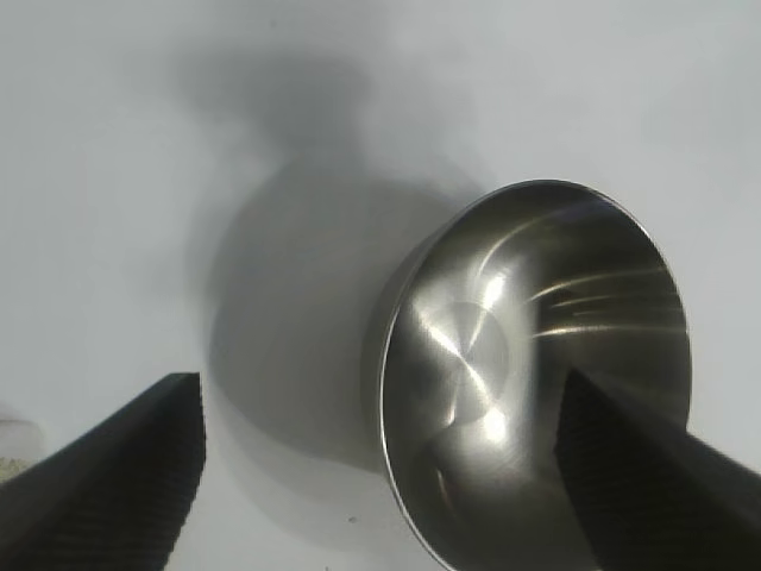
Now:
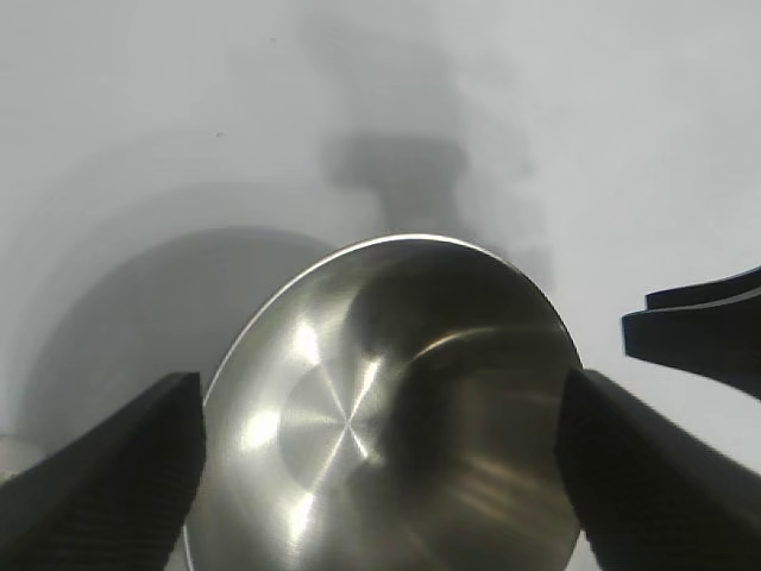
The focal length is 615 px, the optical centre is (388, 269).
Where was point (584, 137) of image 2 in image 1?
[585, 124]
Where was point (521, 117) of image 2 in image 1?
[521, 104]
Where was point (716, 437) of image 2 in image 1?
[716, 425]
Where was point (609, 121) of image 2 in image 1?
[610, 108]
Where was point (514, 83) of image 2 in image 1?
[514, 70]
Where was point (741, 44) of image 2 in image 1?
[744, 29]
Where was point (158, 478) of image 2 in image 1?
on the gripper
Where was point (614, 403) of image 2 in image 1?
on the gripper
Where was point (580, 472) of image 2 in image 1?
on the gripper
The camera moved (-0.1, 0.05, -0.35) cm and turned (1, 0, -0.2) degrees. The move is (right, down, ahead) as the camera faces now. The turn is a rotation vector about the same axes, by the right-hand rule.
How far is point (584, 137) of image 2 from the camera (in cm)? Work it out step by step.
Same point in image 1: (585, 124)
Lens distortion: small
With the camera's turn undone = (585, 124) rotated by (-1, 0, 0.2) degrees = (585, 136)
Shift in x = 585 − 584 = 1 px, too small to triangulate
Depth ≈ 45.1 cm
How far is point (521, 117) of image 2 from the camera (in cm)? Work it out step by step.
Same point in image 1: (521, 104)
Lens distortion: small
With the camera's turn undone = (521, 104) rotated by (-1, 0, 0.2) degrees = (521, 116)
Shift in y = 116 − 117 = -1 px, too small to triangulate
Depth ≈ 43.6 cm
